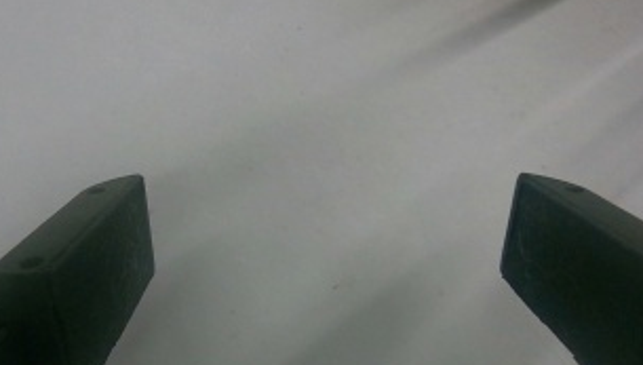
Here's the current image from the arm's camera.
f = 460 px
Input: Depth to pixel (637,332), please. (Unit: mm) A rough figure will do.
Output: 70 mm or so.
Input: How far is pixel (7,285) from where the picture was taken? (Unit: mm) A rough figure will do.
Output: Depth: 61 mm.
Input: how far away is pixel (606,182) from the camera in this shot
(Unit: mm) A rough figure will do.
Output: Estimated at 150 mm.
